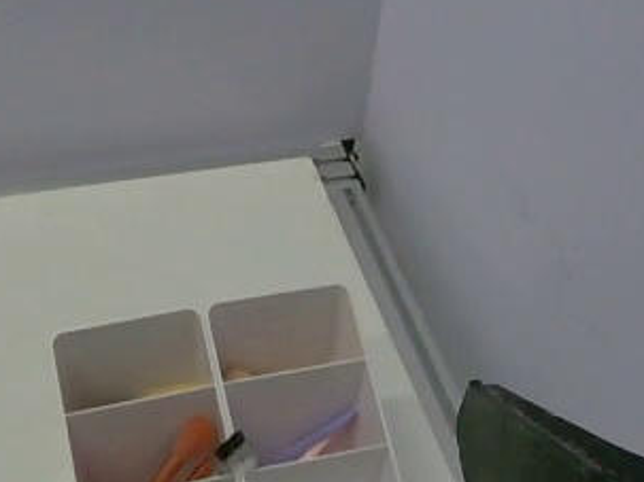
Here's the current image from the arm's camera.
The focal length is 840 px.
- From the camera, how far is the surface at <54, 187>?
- 0.794 m, roughly.
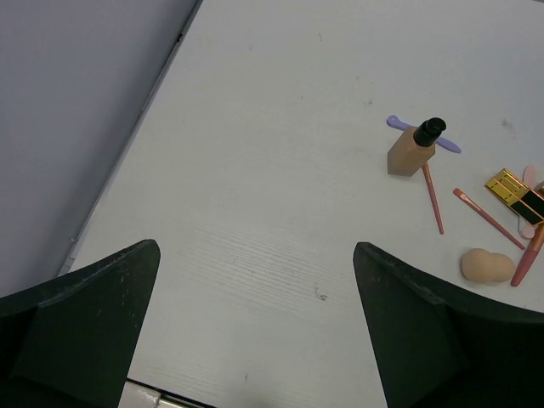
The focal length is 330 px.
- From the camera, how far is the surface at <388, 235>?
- 0.396 m, roughly.
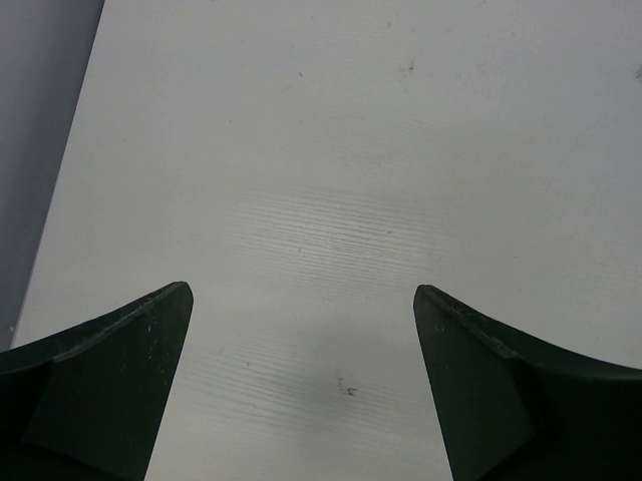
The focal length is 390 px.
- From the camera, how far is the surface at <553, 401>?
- 0.063 m, roughly.
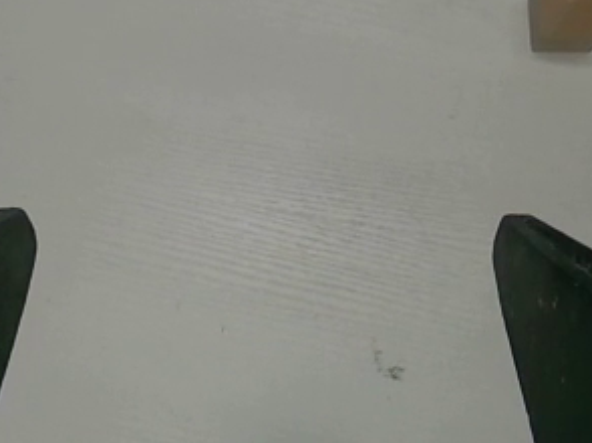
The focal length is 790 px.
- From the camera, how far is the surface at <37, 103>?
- 0.404 m, roughly.
